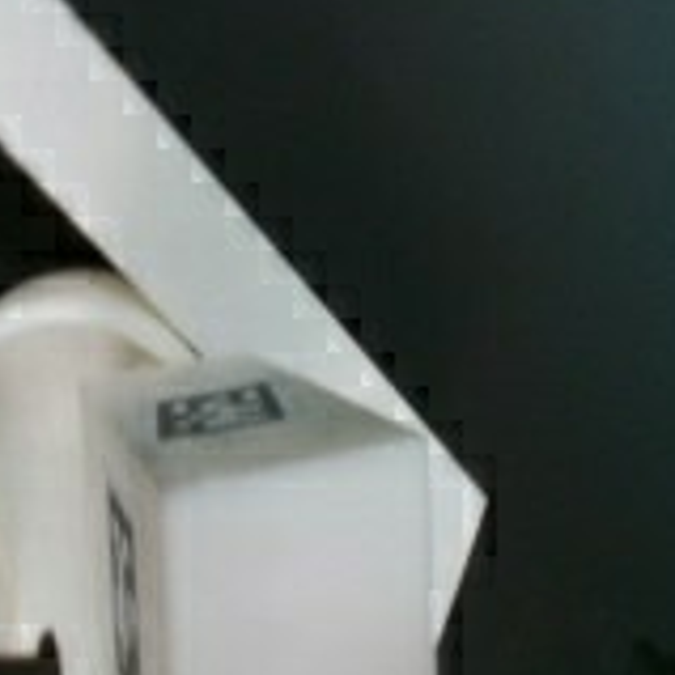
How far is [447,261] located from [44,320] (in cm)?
10.7

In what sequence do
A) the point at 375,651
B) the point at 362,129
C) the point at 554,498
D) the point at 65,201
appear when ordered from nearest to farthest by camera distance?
the point at 375,651, the point at 65,201, the point at 362,129, the point at 554,498

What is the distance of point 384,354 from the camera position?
18.9cm

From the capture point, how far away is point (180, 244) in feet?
0.471

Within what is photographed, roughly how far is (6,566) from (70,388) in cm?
3.1

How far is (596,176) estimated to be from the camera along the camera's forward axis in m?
0.201

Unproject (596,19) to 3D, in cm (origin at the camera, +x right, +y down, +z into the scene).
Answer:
(7.3, -5.1, 19.6)

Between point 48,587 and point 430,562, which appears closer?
point 430,562

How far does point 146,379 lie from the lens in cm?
14.3

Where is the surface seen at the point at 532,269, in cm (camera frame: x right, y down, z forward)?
(5.6, -1.1, 19.8)

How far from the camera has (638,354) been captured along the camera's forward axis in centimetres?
21.0

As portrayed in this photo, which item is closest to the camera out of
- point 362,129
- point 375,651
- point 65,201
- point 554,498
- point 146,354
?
point 375,651

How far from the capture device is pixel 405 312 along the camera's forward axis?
0.622 feet

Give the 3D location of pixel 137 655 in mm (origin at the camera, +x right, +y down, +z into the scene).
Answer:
(-31, 28, 104)

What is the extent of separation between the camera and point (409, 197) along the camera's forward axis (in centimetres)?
18.7

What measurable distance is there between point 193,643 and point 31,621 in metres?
0.105

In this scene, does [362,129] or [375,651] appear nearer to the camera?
[375,651]

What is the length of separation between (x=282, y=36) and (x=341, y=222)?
3.2 cm

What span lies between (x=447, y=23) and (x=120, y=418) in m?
0.112

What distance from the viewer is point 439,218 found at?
19.0 centimetres

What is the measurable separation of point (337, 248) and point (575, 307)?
7.3 cm

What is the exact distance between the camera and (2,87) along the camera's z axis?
132 mm

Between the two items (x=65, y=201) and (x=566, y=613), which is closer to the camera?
(x=65, y=201)
